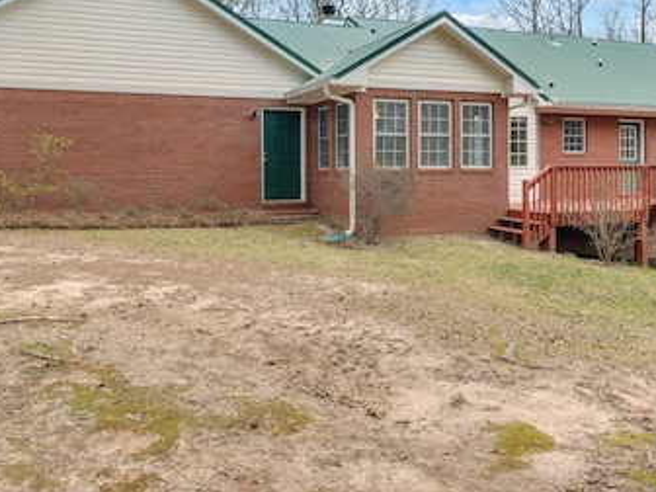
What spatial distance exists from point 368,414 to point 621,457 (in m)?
1.52

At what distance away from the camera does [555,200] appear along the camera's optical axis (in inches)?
513

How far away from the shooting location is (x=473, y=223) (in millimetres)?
13997

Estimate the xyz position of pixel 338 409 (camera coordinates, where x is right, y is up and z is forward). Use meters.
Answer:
(0.07, -1.06, 4.48)

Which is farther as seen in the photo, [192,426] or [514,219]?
[514,219]

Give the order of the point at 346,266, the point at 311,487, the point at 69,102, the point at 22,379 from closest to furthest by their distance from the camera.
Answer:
the point at 311,487, the point at 22,379, the point at 346,266, the point at 69,102

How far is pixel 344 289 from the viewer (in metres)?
8.17

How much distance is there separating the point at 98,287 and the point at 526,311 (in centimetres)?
488

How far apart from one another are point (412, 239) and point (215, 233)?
3854 mm

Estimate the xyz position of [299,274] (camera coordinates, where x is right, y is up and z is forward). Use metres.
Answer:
(-0.38, -0.37, 9.04)

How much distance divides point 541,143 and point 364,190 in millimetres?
6558

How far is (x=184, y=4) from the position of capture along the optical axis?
46.5ft

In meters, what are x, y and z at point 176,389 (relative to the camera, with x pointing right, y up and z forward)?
(-1.01, -0.94, 4.52)

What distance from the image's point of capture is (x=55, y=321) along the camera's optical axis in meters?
5.89

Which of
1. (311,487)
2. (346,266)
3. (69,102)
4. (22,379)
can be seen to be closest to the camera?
(311,487)

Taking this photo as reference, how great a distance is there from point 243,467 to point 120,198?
1169cm

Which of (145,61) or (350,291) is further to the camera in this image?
(145,61)

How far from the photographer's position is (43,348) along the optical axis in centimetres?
515

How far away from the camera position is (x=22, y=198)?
13.5 m

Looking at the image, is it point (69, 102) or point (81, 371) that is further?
point (69, 102)

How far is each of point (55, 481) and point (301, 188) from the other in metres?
12.7

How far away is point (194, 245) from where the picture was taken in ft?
36.5

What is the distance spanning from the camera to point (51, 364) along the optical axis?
190 inches
